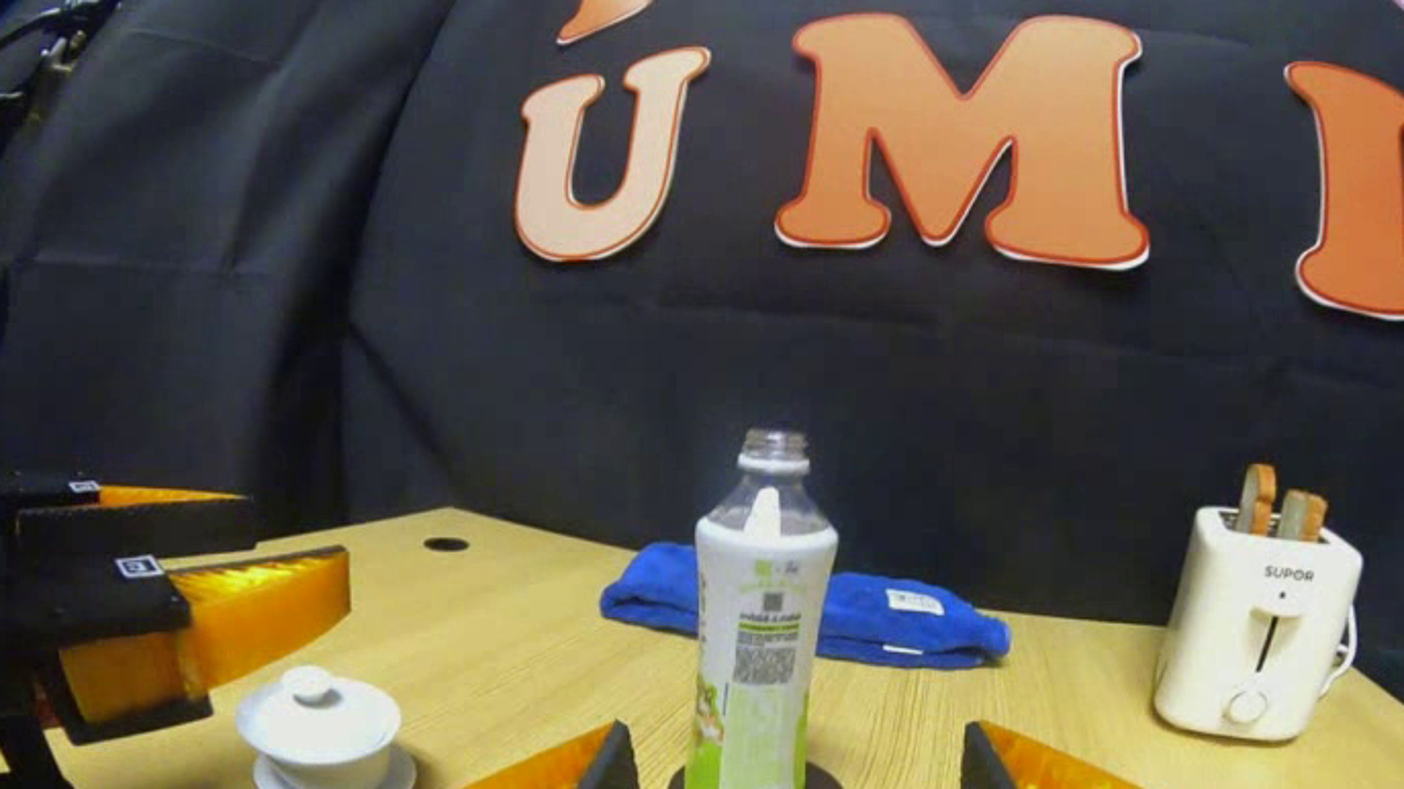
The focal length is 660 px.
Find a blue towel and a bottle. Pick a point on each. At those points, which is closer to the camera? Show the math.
Blue towel: pixel (896, 624), depth ≈ 52.3 cm
Bottle: pixel (767, 536), depth ≈ 25.6 cm
Depths: 25.6 < 52.3
Closer to the camera: bottle
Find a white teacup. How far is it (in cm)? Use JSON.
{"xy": [313, 720], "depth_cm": 20.7}
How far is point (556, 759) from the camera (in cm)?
11.9
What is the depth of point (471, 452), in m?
0.803
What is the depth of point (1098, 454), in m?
0.559
